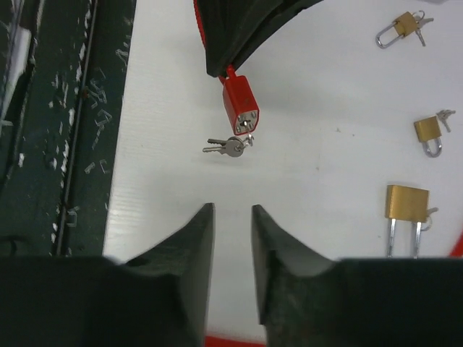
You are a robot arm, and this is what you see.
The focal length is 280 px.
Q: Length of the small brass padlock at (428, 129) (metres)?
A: 0.058 m
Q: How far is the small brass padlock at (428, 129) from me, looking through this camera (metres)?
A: 0.403 m
